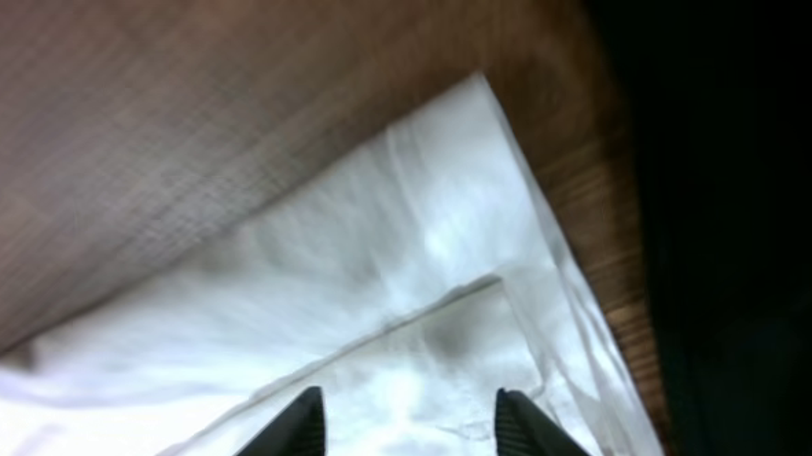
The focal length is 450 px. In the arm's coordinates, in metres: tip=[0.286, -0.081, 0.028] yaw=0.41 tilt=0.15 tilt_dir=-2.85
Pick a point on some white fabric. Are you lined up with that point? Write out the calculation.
White fabric: pixel (395, 293)
Going straight down, the gripper lands at: (438, 321)
Offset right in the picture ≈ -0.012 m
Offset up in the picture ≈ 0.011 m
Picture right, in the arm's axes = (cos(yaw), sin(yaw)) = (cos(0.41), sin(0.41)) = (0.917, 0.399)
Picture up, in the arm's axes = (-sin(yaw), cos(yaw)) = (-0.399, 0.917)
Move = offset right × picture right + offset up × picture up = -0.012 × (0.917, 0.399) + 0.011 × (-0.399, 0.917) = (-0.015, 0.005) m
New position = tip + move = (0.286, -0.081) + (-0.015, 0.005) = (0.271, -0.076) m
Distance to move = √((-0.015)² + 0.005²) = 0.016 m
Lined up (within 0.02 m)? 0.016 < 0.02, so yes
